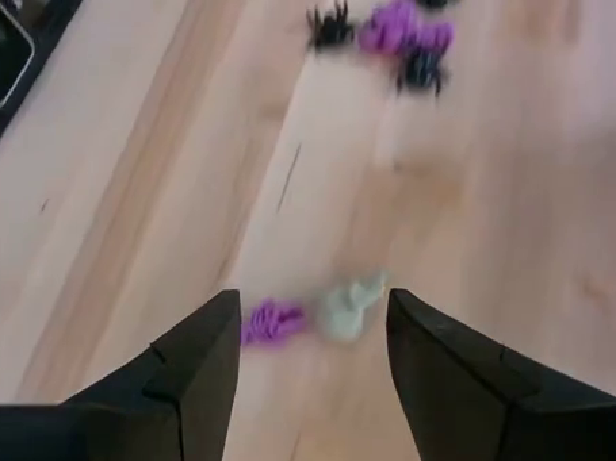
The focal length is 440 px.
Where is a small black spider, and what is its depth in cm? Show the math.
Position in the image: (332, 31)
Endpoints: (311, 31), (346, 21)
Span in pixels = √((346 - 311)² + (31 - 21)²) = 36 px
Actual span ≈ 1.9 cm
Distance from the camera = focal length × actual span / span in pixels = 440 × 1.9 / 36 = 23.2 cm
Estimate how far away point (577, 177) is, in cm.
19.4
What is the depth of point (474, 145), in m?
0.203
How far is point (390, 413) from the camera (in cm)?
16.4
